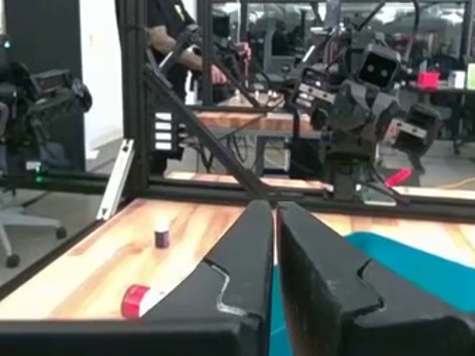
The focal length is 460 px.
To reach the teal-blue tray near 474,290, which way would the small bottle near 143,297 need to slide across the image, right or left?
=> right
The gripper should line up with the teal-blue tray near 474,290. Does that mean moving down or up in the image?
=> down
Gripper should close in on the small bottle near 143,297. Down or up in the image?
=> down
